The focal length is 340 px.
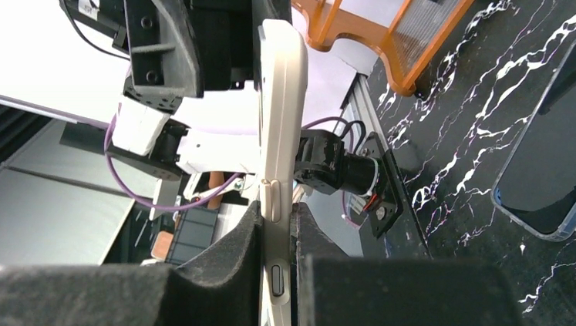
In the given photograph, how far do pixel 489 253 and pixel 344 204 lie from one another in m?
0.359

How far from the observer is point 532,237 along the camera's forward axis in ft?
0.827

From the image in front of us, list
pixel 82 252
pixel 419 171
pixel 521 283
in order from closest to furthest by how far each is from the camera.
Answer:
pixel 521 283 < pixel 419 171 < pixel 82 252

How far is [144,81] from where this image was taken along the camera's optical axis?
0.196 m

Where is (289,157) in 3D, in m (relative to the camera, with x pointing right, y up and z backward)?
(0.001, 0.002, -0.113)

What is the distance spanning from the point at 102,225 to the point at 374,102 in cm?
289.2

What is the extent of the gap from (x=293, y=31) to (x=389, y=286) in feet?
0.297

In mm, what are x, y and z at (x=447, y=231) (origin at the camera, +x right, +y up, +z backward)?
(169, -73, -347)

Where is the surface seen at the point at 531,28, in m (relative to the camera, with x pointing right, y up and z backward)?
(0.232, 0.128, -0.310)

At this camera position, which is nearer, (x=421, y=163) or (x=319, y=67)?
(x=421, y=163)

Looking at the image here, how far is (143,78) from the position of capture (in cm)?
19.6

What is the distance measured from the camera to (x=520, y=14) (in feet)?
1.078

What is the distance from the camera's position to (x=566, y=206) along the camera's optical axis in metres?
0.224

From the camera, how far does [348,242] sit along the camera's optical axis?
0.585m

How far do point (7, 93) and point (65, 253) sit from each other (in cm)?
231.5

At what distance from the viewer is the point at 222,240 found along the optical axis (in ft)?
0.315

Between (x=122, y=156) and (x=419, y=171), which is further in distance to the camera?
(x=122, y=156)

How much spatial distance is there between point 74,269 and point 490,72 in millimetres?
409

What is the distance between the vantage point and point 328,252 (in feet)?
0.280

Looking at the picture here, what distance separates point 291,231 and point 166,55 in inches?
5.45

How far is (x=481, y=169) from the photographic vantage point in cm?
32.5

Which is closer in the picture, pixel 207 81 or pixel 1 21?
pixel 207 81

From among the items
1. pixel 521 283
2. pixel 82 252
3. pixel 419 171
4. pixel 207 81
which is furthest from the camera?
pixel 82 252
